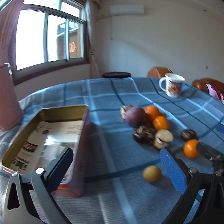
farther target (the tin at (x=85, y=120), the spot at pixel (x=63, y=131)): the spot at pixel (x=63, y=131)
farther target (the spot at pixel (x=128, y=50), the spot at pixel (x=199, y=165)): the spot at pixel (x=128, y=50)
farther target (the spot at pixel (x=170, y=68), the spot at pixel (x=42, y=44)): the spot at pixel (x=170, y=68)
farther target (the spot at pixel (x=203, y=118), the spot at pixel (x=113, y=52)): the spot at pixel (x=113, y=52)
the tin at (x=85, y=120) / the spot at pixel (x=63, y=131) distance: 8.1 cm
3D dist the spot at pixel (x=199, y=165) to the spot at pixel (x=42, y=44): 175.9 cm
